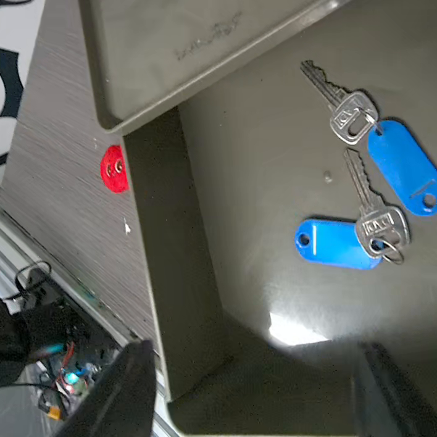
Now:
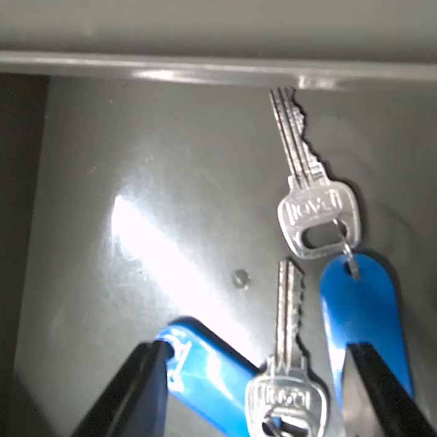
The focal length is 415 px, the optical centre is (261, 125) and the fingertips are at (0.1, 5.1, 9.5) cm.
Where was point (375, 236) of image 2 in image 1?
[384, 108]
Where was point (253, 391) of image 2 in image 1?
[359, 230]
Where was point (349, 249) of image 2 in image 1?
[374, 122]
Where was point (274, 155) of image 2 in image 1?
[315, 103]
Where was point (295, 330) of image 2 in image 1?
[367, 184]
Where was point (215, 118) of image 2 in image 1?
[276, 99]
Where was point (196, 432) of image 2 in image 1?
[340, 280]
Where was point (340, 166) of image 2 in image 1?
[351, 85]
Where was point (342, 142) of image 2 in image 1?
[346, 73]
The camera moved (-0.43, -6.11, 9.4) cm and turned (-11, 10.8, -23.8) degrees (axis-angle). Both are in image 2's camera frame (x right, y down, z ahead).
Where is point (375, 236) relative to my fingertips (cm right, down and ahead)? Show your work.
Same point in image 1: (384, 108)
Lens distortion: small
Corrected for the turn = (384, 108) rotated by (11, -10.8, 23.8) degrees = (318, 66)
Shift in y = 66 − 236 = -170 px
Pixels from centre = 66 − 125 = -59 px
Depth = (focal length × move down − pixels from centre × move ahead) ÷ shift = (415 × (-6.11) − (-59) × 9.4) ÷ (-170) = (-2535.65 − (-554.6)) ÷ (-170) = -1981.05 ÷ (-170) = 11.7 cm
Right of the camera ≈ 3.2 cm
Down from the camera ≈ 2.9 cm
Offset = (right, down, depth) − fingertips = (3.2, 2.9, 11.7) − (0.1, 5.1, 9.5) = (3.1, -2.2, 2.2) cm
Would closing now pinch that exact spot? no
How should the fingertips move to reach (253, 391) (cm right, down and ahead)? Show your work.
Same point in image 1: (359, 230)
Lens distortion: small
Corrected for the turn = (359, 230) rotated by (11, -10.8, 23.8) degrees = (247, 162)
Shift in y = 162 − 391 = -229 px
Pixels from centre = 162 − 125 = 37 px
Depth = (focal length × move down − pixels from centre × move ahead) ÷ shift = (415 × (-6.11) − 37 × 9.4) ÷ (-229) = (-2535.65 − 347.8) ÷ (-229) = -2883.45 ÷ (-229) = 12.6 cm
Right of the camera ≈ -0.2 cm
Down from the camera ≈ 7.5 cm
Offset = (right, down, depth) − fingertips = (-0.2, 7.5, 12.6) − (0.1, 5.1, 9.5) = (-0.3, 2.4, 3.1) cm
Would closing now pinch that exact spot? no
